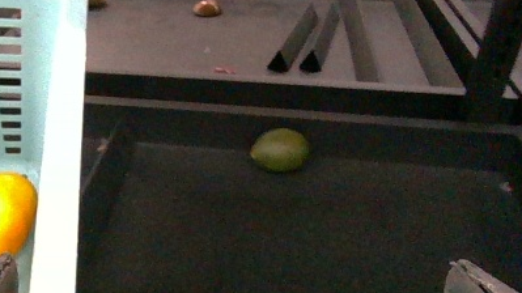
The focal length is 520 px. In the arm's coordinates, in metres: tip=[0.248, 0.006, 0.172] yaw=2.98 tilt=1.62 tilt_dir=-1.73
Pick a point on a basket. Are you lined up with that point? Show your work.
Basket: at (52, 101)
Where the gripper would land if it went straight down: below the image
Offset right in the image ~ -0.083 m
Offset up in the image ~ 0.184 m
Image right, in the arm's axes = (cos(yaw), sin(yaw)) = (cos(2.98), sin(2.98)) = (-0.987, 0.161)
Image up, in the arm's axes = (-sin(yaw), cos(yaw)) = (-0.161, -0.987)
Move = offset right * image right + offset up * image up = -0.083 * (-0.987, 0.161) + 0.184 * (-0.161, -0.987) = (0.052, -0.195) m
Target = tip + move = (0.248, 0.006) + (0.052, -0.195) = (0.300, -0.189) m
Length of the move = sqrt(0.052**2 + (-0.195)**2) = 0.202 m
Lined up (within 0.02 m)? 0.202 >= 0.02, so no
